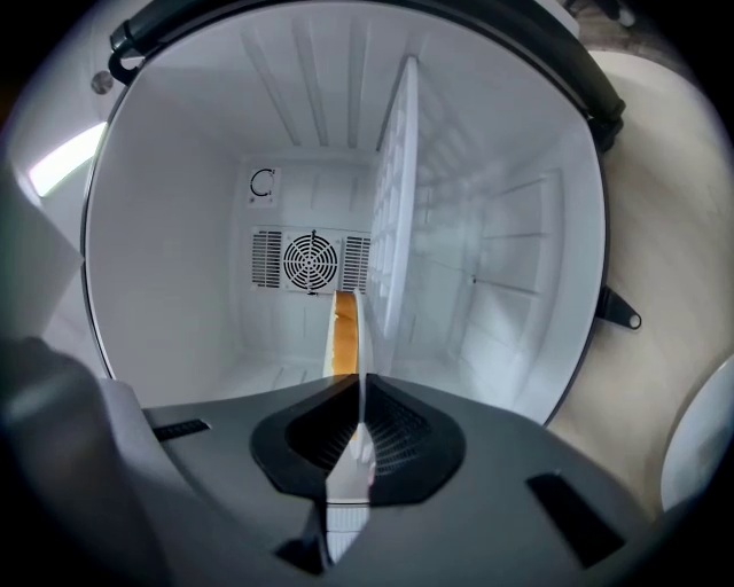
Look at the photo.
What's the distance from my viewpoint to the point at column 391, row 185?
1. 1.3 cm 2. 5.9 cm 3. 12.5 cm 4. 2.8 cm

3

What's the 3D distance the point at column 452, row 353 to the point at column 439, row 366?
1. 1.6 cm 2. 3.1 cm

2

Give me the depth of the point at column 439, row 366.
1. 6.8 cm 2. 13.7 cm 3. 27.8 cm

3

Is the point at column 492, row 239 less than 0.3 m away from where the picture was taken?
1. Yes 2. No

1

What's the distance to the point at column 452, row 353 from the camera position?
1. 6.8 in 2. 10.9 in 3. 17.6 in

2

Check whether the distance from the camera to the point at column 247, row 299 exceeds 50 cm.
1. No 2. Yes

1

